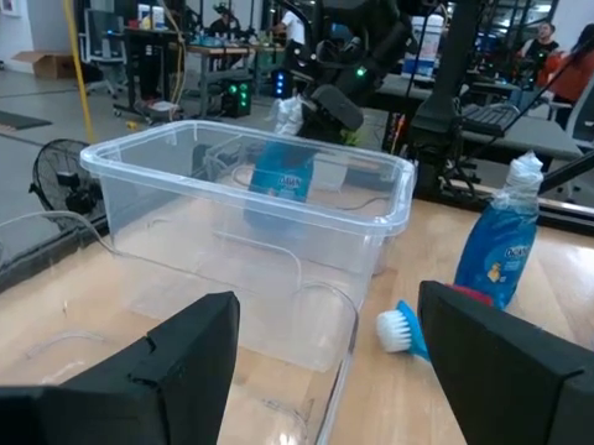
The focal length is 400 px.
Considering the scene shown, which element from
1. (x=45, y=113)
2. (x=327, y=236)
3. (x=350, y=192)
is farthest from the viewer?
(x=45, y=113)

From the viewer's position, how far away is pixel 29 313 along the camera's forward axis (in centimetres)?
35.8

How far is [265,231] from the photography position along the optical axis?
0.949ft

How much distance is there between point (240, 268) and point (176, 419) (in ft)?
0.825

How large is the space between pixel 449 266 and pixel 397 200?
10.82 inches

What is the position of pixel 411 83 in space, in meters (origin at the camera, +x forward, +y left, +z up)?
(1.129, -0.320, 0.390)

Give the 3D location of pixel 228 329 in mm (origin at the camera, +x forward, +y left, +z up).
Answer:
(91, 16, -25)

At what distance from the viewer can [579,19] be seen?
363.7 centimetres

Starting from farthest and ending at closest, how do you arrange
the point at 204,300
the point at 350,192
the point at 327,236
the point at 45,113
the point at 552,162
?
the point at 45,113 > the point at 552,162 > the point at 350,192 > the point at 327,236 > the point at 204,300

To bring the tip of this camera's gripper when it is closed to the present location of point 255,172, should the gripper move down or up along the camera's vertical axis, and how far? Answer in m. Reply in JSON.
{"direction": "up", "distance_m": 0.076}

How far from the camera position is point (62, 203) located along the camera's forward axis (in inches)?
72.40

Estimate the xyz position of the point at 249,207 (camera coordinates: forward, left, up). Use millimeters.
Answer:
(271, 32, 10)

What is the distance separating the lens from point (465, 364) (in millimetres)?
83

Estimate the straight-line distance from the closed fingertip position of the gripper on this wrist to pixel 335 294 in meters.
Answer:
0.193

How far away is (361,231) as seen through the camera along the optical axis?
257 millimetres

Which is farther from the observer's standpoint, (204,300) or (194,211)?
(194,211)

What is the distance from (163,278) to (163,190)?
0.089 meters

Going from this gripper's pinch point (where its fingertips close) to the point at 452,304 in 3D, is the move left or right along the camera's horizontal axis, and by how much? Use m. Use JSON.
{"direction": "right", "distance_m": 0.027}

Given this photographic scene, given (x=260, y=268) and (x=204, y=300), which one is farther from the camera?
(x=260, y=268)

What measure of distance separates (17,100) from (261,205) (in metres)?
5.190

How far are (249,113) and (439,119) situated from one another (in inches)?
150.03

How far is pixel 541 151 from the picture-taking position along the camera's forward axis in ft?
3.305

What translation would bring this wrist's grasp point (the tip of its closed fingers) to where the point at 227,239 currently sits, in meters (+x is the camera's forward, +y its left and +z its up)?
(0.194, 0.061, 0.008)

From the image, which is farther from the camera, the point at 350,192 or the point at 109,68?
the point at 109,68

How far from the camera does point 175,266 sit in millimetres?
336

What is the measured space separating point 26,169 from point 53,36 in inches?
123.14

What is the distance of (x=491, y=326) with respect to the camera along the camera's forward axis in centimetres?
7.6
